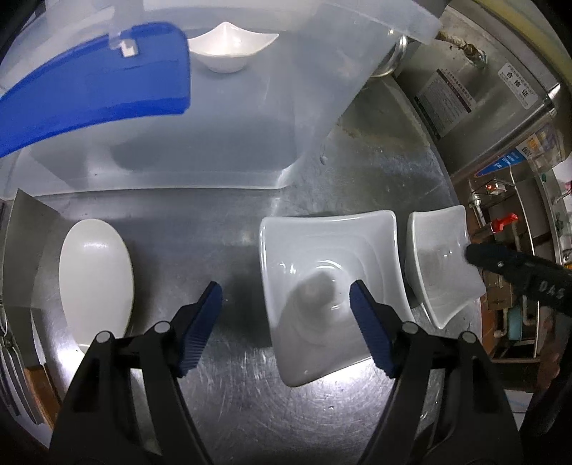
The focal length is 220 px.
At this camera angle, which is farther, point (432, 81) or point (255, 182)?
point (432, 81)

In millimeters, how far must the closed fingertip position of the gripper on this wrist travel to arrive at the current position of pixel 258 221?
47

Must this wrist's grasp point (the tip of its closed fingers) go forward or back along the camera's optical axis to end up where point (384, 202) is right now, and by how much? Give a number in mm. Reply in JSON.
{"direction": "forward", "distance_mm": 36}

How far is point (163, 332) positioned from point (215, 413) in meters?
0.07

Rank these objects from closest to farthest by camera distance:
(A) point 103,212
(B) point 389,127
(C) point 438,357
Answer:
(C) point 438,357, (A) point 103,212, (B) point 389,127

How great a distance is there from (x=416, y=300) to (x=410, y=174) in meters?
0.12

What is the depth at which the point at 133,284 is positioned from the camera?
0.341 feet

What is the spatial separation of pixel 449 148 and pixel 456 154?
0.01 metres

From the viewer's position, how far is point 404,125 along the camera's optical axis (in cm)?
21.6

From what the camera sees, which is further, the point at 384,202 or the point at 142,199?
the point at 384,202

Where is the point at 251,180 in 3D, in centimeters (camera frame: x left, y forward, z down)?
(2.4, 14.6, -3.6)

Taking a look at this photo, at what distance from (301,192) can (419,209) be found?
0.11 m

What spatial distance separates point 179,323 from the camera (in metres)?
0.08

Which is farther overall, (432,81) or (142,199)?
(432,81)

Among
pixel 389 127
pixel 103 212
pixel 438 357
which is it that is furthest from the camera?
pixel 389 127

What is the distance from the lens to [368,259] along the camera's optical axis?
5.40 inches

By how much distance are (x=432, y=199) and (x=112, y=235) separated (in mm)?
265

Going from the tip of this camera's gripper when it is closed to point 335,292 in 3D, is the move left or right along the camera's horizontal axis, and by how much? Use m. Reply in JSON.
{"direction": "right", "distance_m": 0.030}

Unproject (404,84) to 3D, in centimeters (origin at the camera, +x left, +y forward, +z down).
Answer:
(-20.7, 28.4, -26.3)

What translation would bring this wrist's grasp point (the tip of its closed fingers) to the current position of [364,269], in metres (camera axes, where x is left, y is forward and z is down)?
(-0.051, 0.007, -0.012)

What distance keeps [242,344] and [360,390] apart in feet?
0.28

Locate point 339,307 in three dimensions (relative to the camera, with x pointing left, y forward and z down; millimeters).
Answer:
(-32, 128, 45)

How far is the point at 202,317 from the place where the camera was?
8.6 cm

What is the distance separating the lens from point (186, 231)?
0.414 feet

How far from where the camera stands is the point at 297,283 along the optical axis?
12.5 centimetres

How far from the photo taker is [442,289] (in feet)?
0.47

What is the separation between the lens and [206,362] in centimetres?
10.4
